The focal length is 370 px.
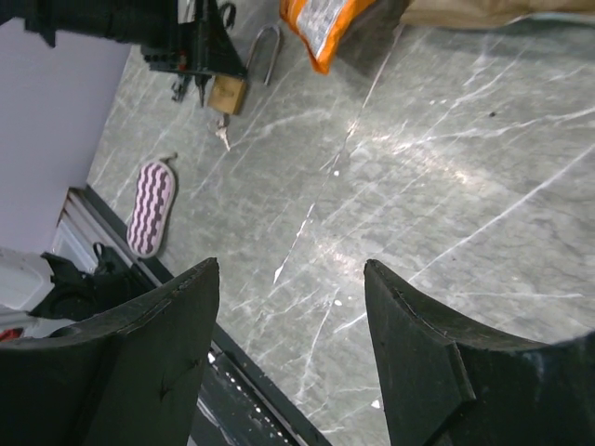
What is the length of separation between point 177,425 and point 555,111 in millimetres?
347

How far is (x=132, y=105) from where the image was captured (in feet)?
2.144

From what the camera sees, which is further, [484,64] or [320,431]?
[320,431]

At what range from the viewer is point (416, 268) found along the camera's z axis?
1.160 ft

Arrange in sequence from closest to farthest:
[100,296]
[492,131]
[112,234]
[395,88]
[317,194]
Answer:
[492,131]
[395,88]
[317,194]
[100,296]
[112,234]

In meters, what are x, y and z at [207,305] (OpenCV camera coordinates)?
(-0.034, 0.030, 0.129)

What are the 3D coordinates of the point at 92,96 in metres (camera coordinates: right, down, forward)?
(-0.406, -0.240, 0.695)

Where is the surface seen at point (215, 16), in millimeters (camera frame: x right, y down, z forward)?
(-97, -224, 396)

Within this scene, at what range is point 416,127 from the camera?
1.192 feet

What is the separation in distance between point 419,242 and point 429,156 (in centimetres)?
8.4

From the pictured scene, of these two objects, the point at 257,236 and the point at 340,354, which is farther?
the point at 257,236

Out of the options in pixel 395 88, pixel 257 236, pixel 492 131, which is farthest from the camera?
pixel 257 236

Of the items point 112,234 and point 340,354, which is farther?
point 112,234

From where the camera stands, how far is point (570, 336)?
0.285 m

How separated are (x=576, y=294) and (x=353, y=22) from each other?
0.348 m

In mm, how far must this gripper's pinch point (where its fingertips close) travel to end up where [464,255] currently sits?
236

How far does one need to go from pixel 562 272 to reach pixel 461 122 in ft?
0.509

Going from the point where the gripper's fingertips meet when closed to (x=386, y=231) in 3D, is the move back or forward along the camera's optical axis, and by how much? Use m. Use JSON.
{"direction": "forward", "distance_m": 0.224}

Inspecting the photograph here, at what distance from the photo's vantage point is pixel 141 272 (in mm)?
603

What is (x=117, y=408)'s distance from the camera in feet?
0.227

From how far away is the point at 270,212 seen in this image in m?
0.460

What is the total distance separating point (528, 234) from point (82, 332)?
1.076 ft

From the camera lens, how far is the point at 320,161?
0.423 m

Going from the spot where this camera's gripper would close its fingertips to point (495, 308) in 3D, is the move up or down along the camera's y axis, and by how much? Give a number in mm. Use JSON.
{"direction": "down", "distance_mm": 57}

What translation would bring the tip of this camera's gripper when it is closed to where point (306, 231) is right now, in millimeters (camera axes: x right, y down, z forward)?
(8, -6, 278)

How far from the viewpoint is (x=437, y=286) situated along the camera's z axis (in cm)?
34.2

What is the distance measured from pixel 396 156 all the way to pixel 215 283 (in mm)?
281
